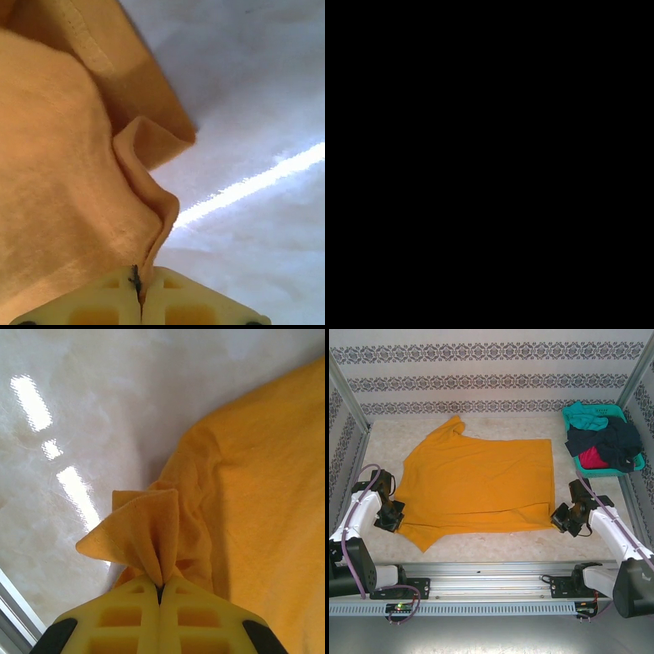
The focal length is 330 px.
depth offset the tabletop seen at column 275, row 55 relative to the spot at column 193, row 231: -2 in
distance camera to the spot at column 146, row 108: 5 in
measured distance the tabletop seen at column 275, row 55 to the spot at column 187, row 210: 3 in
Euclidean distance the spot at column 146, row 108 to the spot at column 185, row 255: 3 in
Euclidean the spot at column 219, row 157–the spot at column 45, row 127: 3 in
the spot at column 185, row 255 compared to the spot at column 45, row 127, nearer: The spot at column 45, row 127
